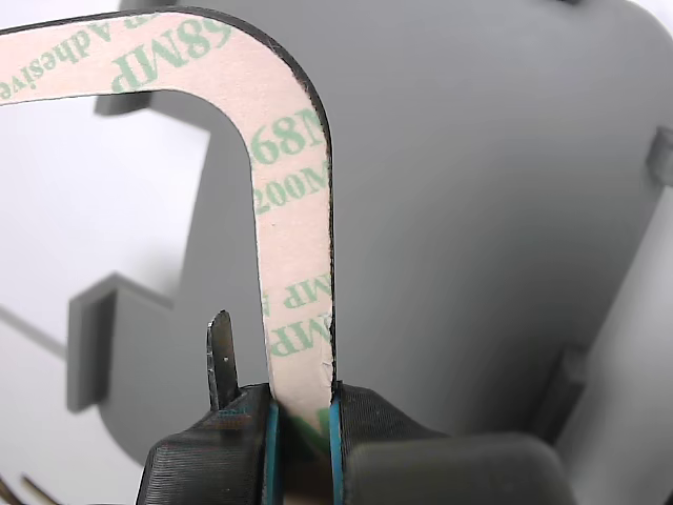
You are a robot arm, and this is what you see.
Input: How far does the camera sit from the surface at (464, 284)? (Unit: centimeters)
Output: 23.4 cm.
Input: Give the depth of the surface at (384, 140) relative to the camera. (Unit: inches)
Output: 8.8 in.
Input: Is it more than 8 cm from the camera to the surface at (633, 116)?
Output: Yes.
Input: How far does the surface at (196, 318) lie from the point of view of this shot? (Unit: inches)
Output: 10.7 in.
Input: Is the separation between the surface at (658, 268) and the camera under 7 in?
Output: No.
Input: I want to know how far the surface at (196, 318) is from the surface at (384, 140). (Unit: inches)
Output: 4.0 in.
